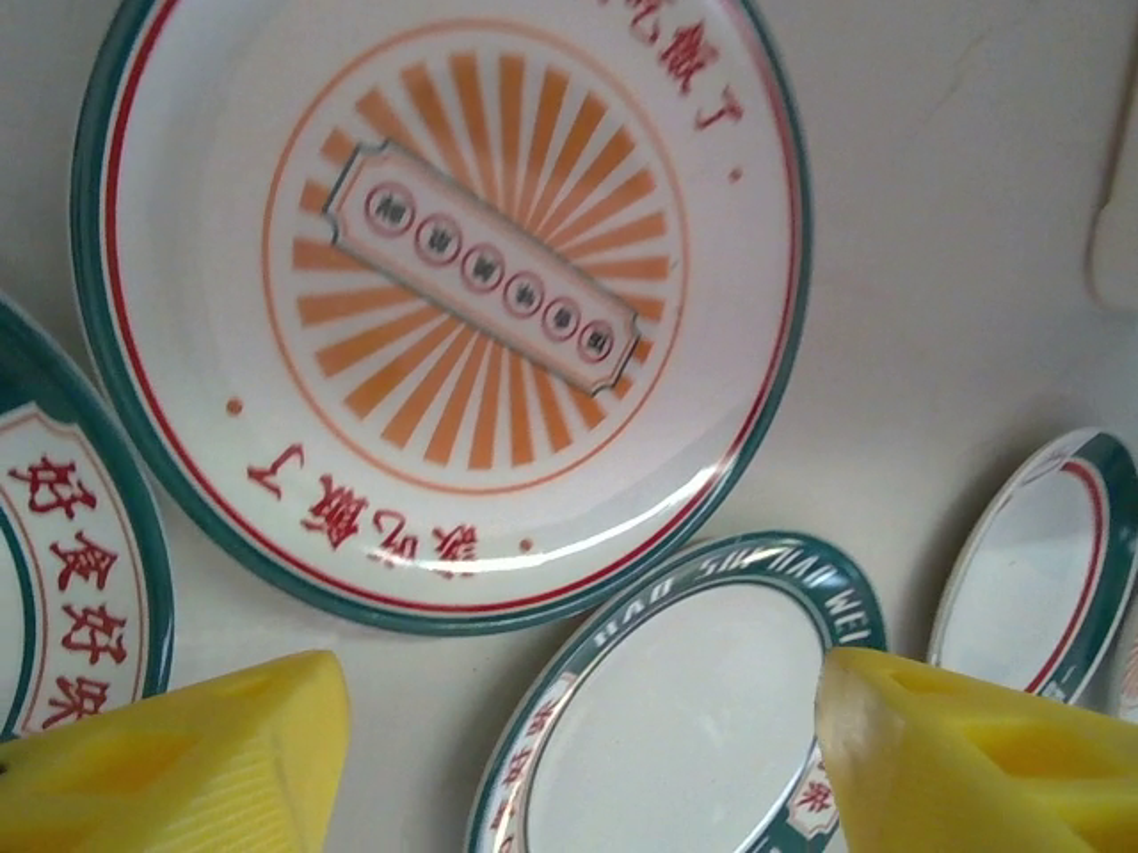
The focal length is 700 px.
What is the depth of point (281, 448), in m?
0.150
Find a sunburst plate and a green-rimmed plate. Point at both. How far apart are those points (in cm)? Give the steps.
Sunburst plate: at (445, 285), depth ≈ 16.4 cm
Green-rimmed plate: at (696, 709), depth ≈ 25.1 cm
Gap in the image plane ≈ 15.5 cm
Depth gap = 25.1 − 16.4 = 8.7 cm
Distance = √(gap in the image plane² + depth gap²) = √(15.5² + 8.7²) = 17.8 cm
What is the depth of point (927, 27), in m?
0.232
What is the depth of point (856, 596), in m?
0.262
